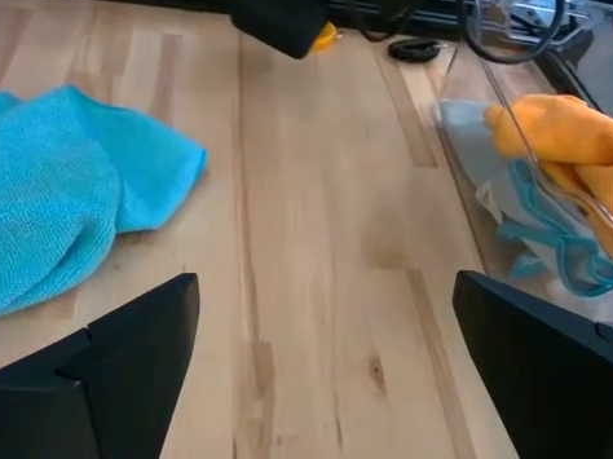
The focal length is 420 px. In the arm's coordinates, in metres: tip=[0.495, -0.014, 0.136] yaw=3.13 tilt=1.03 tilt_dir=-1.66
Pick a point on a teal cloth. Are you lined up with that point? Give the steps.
Teal cloth: at (38, 175)
Going straight down, the gripper lands at: (281, 423)
Gap right in the picture ~ -0.145 m
Gap up in the picture ~ 0.110 m
Picture right, in the arm's axes = (cos(yaw), sin(yaw)) = (cos(3.13), sin(3.13)) = (-1.000, 0.012)
Picture up, in the arm's axes = (-sin(yaw), cos(yaw)) = (-0.012, -1.000)
Move = gap right * picture right + gap up * picture up = -0.145 * (-1.000, 0.012) + 0.110 * (-0.012, -1.000) = (0.144, -0.112) m
Goal = tip + move = (0.495, -0.014) + (0.144, -0.112) = (0.639, -0.126) m
Length of the move = sqrt(0.144**2 + (-0.112)**2) = 0.182 m
Lined up (within 0.02 m)? 0.182 >= 0.02, so no
